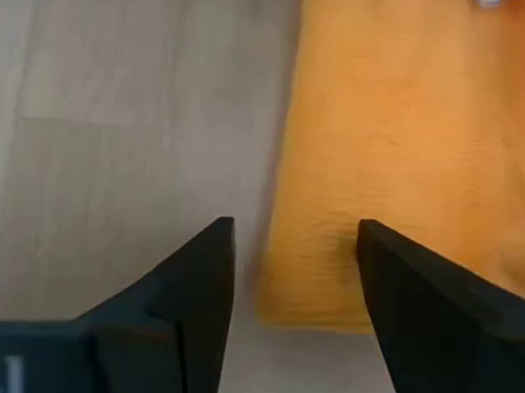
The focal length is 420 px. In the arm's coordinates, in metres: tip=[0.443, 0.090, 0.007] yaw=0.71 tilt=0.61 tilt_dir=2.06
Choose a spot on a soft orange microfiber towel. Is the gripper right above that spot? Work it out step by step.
Soft orange microfiber towel: at (475, 123)
Going straight down, the gripper lands at: (284, 247)
Gap right in the picture ≈ 0.062 m
Gap up in the picture ≈ 0.039 m
Picture right, in the arm's axes = (cos(yaw), sin(yaw)) = (cos(0.71), sin(0.71)) = (0.758, 0.652)
Picture up, in the arm's axes = (-sin(yaw), cos(yaw)) = (-0.652, 0.758)
Move = gap right × picture right + gap up × picture up = 0.062 × (0.758, 0.652) + 0.039 × (-0.652, 0.758) = (0.022, 0.070) m
Target = tip + move = (0.443, 0.090) + (0.022, 0.070) = (0.465, 0.160) m
Distance to move = √(0.022² + 0.070²) = 0.073 m
Lined up (within 0.02 m)? 0.073 ≥ 0.02, so no
